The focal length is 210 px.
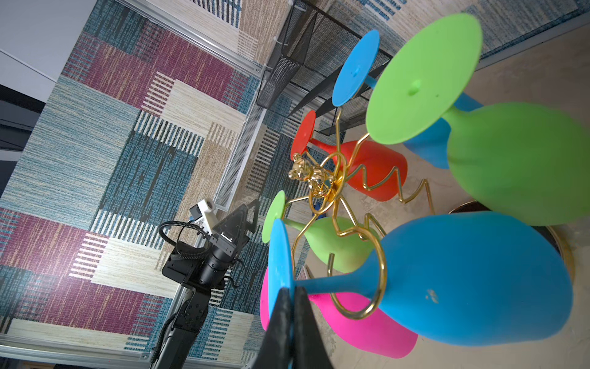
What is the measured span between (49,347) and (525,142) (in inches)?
44.37

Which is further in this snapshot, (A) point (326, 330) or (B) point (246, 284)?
(B) point (246, 284)

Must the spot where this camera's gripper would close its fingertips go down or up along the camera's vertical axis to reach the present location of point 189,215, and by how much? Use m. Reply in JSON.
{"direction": "down", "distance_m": 0.061}

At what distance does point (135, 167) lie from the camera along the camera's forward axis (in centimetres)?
69.1

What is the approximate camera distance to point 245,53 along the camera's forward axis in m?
0.74

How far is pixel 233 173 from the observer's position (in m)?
0.76

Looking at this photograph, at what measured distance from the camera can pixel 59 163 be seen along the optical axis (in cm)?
62.7

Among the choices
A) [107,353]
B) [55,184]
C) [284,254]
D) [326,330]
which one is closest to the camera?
[284,254]

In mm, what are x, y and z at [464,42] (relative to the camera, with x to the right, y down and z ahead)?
(87, -66, 105)

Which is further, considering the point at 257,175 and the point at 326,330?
the point at 257,175

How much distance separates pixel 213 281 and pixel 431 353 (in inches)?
17.02

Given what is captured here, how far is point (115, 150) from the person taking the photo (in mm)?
672

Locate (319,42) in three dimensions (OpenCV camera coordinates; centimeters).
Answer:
(7.7, -36.4, 57.7)

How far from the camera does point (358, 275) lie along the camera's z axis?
0.12 meters

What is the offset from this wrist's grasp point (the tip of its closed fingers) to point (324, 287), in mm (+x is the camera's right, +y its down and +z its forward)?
(18, 0, 12)

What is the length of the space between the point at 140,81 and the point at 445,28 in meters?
0.86

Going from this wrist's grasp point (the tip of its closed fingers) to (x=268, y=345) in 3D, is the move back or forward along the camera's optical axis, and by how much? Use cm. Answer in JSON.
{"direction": "back", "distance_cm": 3.2}

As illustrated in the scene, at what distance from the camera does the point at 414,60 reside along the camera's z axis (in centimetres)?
13.5

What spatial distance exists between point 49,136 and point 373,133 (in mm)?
917

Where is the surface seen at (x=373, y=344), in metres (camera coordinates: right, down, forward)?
(0.091, 0.170, 0.232)

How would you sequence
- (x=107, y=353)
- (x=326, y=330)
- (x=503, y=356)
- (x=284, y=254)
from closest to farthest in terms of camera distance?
1. (x=284, y=254)
2. (x=503, y=356)
3. (x=326, y=330)
4. (x=107, y=353)

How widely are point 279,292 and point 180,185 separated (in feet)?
2.49

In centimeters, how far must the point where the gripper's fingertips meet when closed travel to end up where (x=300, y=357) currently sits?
3.5

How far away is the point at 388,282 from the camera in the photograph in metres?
0.11

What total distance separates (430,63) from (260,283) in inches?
34.27

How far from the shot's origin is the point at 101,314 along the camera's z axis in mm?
667
